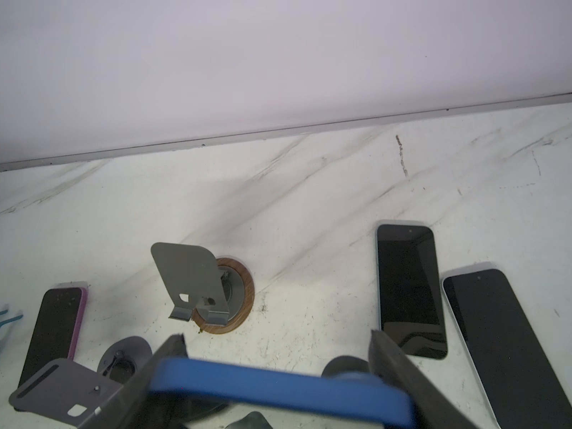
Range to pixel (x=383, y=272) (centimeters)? 31.9 cm
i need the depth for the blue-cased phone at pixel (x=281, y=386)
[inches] 2.4 in
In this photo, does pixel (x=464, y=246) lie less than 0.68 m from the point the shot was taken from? yep
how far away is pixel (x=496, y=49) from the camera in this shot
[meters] 0.337 m
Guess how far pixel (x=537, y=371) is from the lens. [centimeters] 26.5 cm
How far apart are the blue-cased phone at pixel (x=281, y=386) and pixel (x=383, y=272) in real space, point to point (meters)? 0.288 m
